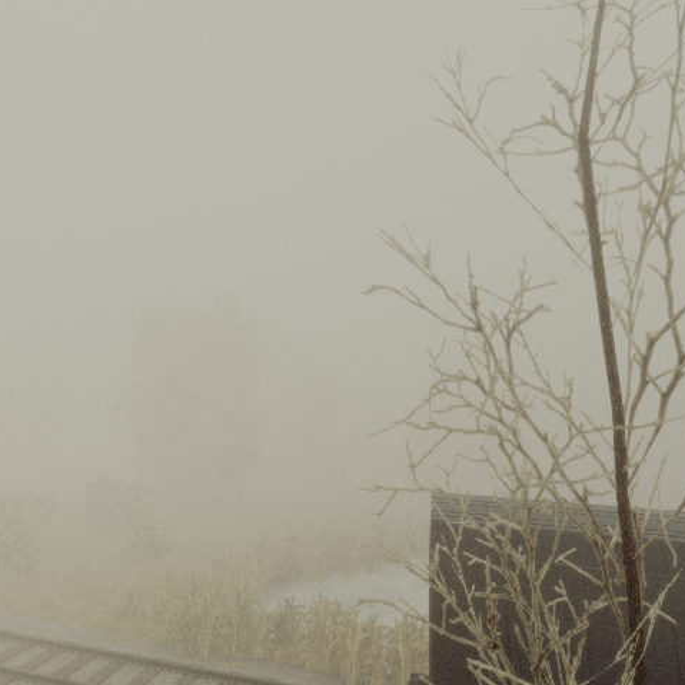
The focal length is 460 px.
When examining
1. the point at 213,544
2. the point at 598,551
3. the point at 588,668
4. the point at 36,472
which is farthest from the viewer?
the point at 36,472

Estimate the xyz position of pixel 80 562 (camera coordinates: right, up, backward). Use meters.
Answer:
(-12.18, -10.20, -20.93)

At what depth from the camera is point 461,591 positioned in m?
9.08

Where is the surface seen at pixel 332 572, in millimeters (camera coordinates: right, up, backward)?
(-632, -11729, -23929)

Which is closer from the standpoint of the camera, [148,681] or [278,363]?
[148,681]

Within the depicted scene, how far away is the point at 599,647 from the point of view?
28.1ft

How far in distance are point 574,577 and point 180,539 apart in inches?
869

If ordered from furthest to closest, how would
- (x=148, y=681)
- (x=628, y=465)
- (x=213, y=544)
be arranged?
(x=213, y=544)
(x=148, y=681)
(x=628, y=465)

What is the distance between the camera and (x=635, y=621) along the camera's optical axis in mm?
3735

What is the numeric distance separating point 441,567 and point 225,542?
20779 millimetres

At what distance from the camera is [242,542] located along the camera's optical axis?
85.2ft

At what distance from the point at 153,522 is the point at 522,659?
66.0 feet

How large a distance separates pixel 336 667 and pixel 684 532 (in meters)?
9.95

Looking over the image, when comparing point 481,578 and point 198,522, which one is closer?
point 481,578

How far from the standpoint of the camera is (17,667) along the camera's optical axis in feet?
38.6

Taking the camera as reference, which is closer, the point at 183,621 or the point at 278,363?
the point at 183,621

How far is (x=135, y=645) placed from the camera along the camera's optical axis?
45.2 feet

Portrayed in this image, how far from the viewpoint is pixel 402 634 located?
12.6m

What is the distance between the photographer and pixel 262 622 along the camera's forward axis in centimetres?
1396
